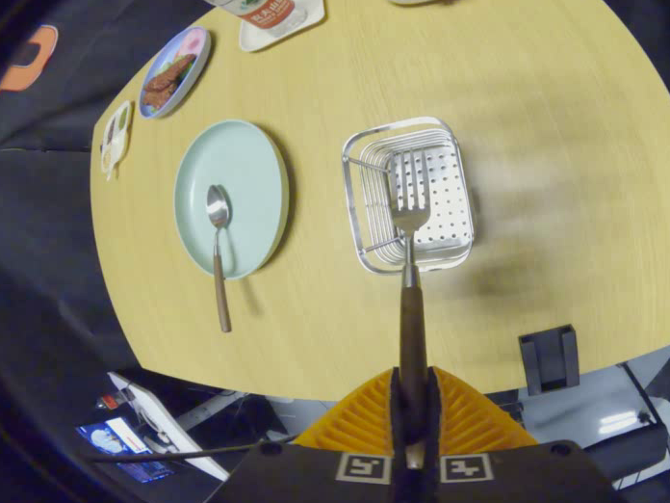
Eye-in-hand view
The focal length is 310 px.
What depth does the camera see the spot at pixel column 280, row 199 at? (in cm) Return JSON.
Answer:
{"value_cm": 30.4}
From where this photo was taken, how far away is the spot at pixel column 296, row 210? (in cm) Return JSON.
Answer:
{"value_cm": 32.8}
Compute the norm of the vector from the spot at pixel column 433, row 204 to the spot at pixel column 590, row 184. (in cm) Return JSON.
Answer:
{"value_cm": 14.5}
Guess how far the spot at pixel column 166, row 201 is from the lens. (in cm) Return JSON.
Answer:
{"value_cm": 44.5}
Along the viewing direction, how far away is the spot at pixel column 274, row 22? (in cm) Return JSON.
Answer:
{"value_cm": 27.5}
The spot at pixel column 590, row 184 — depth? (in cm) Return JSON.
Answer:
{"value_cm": 19.2}
